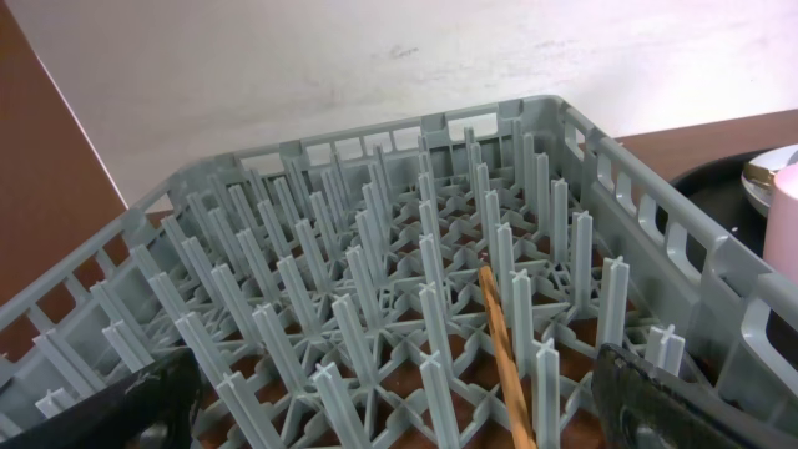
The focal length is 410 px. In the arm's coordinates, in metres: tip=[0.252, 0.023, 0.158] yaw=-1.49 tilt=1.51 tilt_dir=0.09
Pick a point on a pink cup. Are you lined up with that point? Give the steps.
Pink cup: at (774, 253)
Where the gripper would land if lowered straight down: below the image
Gap right in the image ≈ 0.234 m
Gap up in the image ≈ 0.159 m
Image right, in the arm's axes = (cos(yaw), sin(yaw)) = (cos(-1.49), sin(-1.49)) = (0.081, -0.997)
Image up, in the arm's axes = (-sin(yaw), cos(yaw)) = (0.997, 0.081)
Move = gap right × image right + gap up × image up = 0.234 × (0.081, -0.997) + 0.159 × (0.997, 0.081) = (0.177, -0.220) m
Target = tip + move = (0.252, 0.023) + (0.177, -0.220) = (0.429, -0.197) m
Distance to move = √(0.177² + (-0.220)²) = 0.282 m
Lined up (within 0.02 m)? 0.282 ≥ 0.02, so no
